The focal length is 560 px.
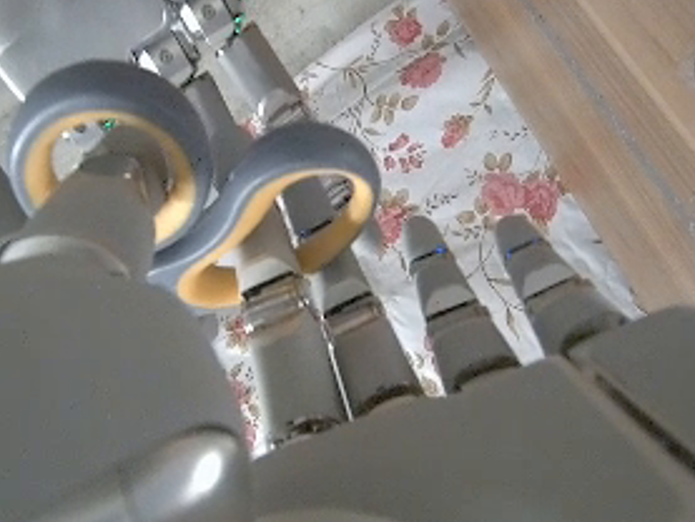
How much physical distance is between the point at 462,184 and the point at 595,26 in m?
0.398

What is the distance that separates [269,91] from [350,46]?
74.2 cm

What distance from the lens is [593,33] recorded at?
38.1 centimetres

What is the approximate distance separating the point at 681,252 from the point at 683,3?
216 mm

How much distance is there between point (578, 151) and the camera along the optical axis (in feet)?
1.836

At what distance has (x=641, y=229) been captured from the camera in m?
0.501

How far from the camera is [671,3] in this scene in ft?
0.906

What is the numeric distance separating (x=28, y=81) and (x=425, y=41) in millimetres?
722

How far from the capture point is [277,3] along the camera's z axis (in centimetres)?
90.7

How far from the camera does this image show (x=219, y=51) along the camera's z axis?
0.197m

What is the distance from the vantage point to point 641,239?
0.512 m

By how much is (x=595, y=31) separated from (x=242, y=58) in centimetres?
27.4

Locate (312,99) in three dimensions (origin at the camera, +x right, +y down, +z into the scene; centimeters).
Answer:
(-6.0, -23.8, 89.4)

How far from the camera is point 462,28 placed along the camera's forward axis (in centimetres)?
79.9

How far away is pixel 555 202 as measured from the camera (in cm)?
71.1

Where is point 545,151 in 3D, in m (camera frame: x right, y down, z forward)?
(0.238, -0.122, 0.701)

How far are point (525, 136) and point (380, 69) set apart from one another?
0.240 meters

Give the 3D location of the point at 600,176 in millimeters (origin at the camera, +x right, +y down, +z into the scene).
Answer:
(230, -71, 532)
